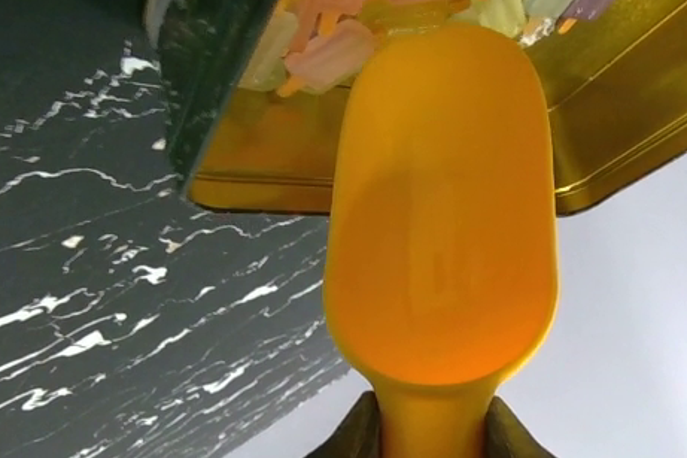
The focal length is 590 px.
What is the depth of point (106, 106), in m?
0.183
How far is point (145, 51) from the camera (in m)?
0.175
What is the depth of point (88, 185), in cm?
20.6
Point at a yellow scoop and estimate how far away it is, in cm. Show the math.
Pixel: (443, 261)
Edge pixels: (330, 328), (547, 328)
Apparent size = 547 - 330 = 217 px
True size ≈ 4.3 cm
Distance = focal length × true size / apparent size = 590 × 4.3 / 217 = 11.7 cm
